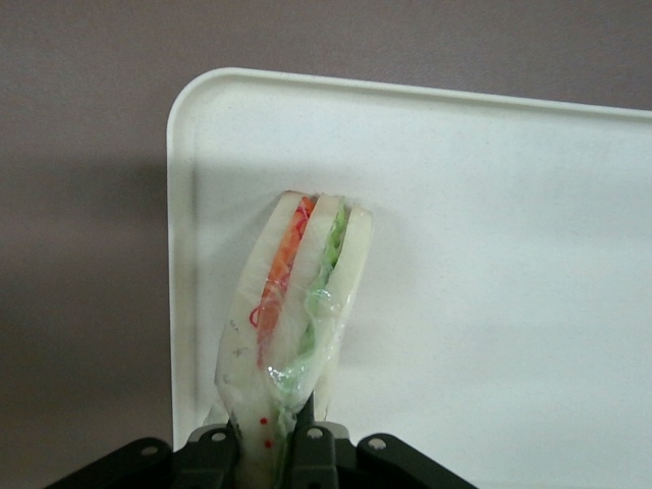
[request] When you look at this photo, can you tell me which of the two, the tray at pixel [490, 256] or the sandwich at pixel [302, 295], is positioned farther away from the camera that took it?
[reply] the tray
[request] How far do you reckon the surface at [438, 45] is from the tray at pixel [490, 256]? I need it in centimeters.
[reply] 11.7 centimetres
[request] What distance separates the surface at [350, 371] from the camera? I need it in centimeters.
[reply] 24.9 centimetres
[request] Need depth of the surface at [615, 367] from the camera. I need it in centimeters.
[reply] 24.9 centimetres
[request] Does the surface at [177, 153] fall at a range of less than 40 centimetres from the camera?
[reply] yes
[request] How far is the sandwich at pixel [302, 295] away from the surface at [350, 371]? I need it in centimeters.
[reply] 12.4 centimetres
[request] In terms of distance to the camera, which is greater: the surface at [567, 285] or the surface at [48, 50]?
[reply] the surface at [567, 285]
